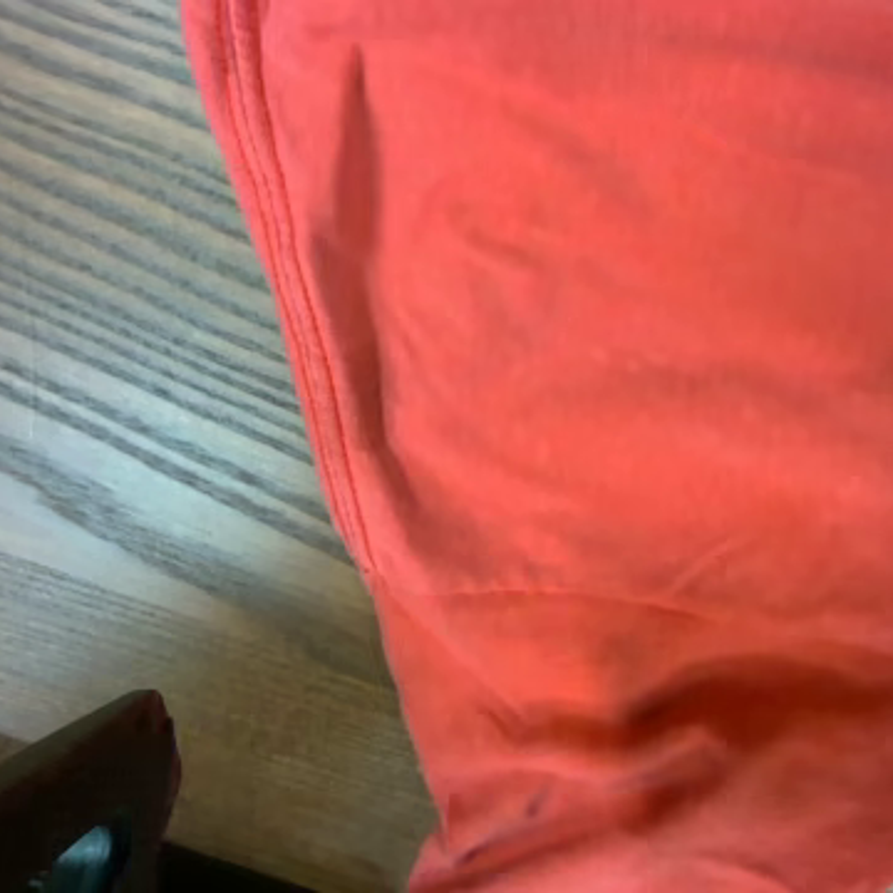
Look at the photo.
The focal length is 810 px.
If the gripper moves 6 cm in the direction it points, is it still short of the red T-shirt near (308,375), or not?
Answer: yes
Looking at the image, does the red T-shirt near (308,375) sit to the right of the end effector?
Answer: no
